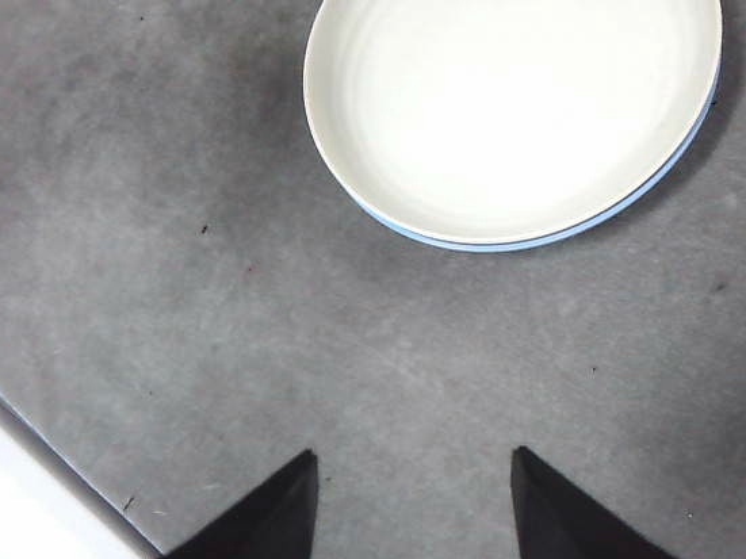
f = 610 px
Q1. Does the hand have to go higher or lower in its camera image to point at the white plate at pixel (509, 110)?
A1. up

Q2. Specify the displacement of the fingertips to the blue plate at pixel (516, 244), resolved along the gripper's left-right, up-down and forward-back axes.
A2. 4.9cm to the right; 0.3cm up; 17.8cm forward

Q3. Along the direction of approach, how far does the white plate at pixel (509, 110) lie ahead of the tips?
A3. 23.1cm

